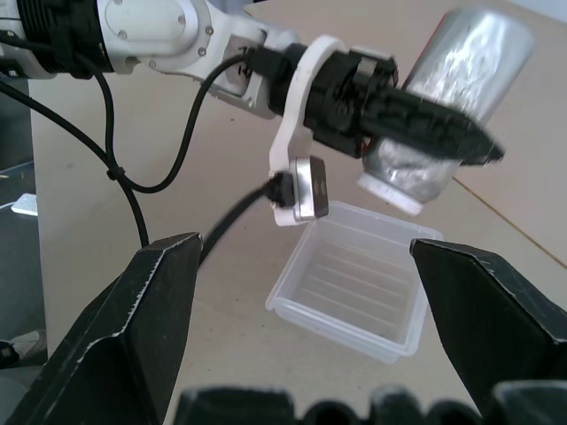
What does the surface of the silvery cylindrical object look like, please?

It is shiny and crinkled, like foil.

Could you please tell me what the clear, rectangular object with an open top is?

A plastic container

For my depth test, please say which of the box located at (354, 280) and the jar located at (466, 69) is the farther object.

The box

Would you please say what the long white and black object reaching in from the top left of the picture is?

A robot arm

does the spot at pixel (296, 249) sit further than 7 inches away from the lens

Yes

